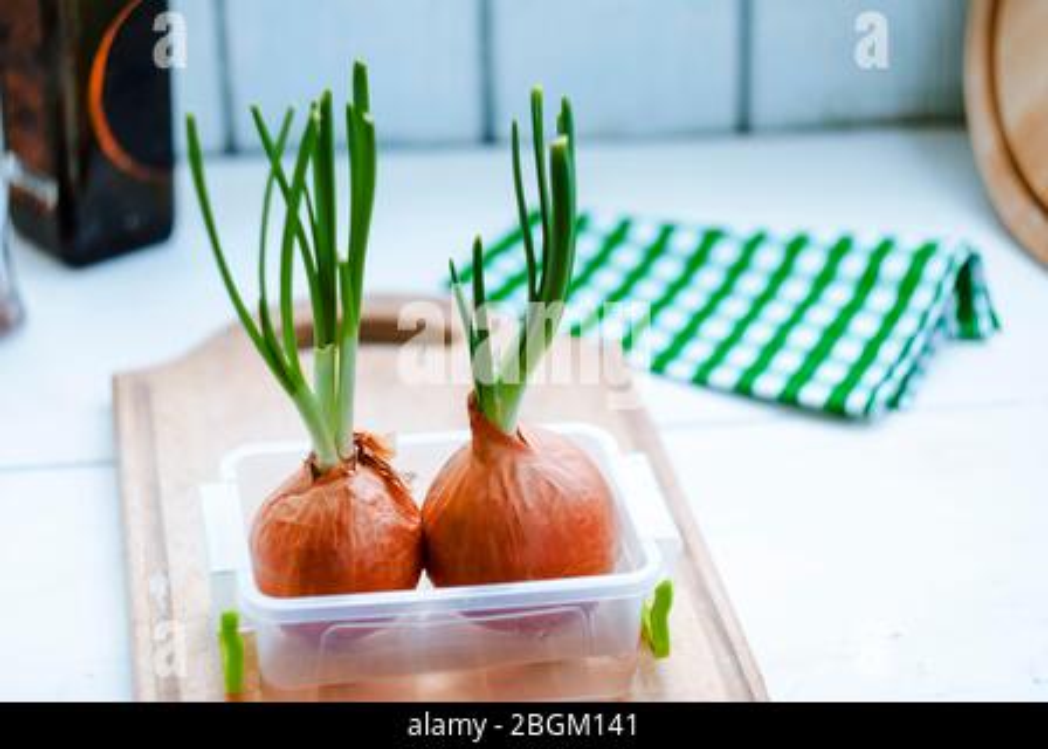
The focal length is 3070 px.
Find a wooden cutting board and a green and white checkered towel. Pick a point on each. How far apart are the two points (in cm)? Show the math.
Wooden cutting board: pixel (256, 410), depth: about 133.8 cm
Green and white checkered towel: pixel (766, 307), depth: about 145.6 cm
Difference across the image: about 23.7 cm
Depth difference = 145.6 - 133.8 = 11.8 cm
Straight-line distance = sqrt(difference across the image^2 + depth difference^2) = sqrt(23.7^2 + 11.8^2) = 26.5 cm
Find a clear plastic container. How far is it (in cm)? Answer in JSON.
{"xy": [447, 616], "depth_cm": 109.0}
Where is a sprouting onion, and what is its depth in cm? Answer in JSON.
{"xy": [347, 462], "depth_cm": 109.6}
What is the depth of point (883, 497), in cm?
128.9
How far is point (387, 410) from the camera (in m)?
1.339
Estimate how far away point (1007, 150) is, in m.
1.511
